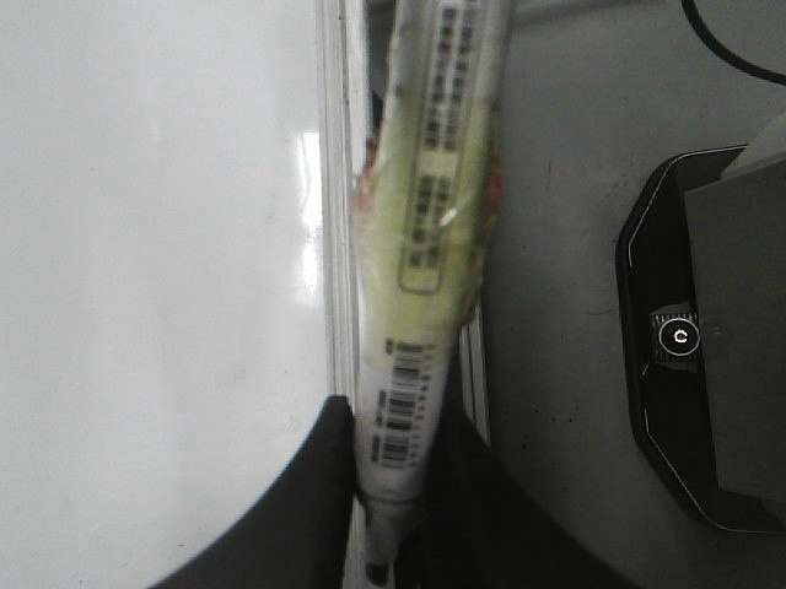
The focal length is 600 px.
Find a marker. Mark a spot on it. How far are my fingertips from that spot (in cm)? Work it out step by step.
Where the fingertips would meet: at (391, 442), depth ≈ 11.6 cm
Marker: at (426, 195), depth ≈ 8.0 cm
Forward = object depth - fingertip depth = 8.0 - 11.6 = -3.6 cm
Right of the fingertips ≈ 0.5 cm
Down from the fingertips ≈ -4.3 cm
Distance = sqrt(forward^2 + right^2 + down^2) = sqrt((-3.6)^2 + 0.5^2 + (-4.3)^2) = 5.6 cm
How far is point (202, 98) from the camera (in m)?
0.210
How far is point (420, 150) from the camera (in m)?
0.078
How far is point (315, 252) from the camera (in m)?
0.213
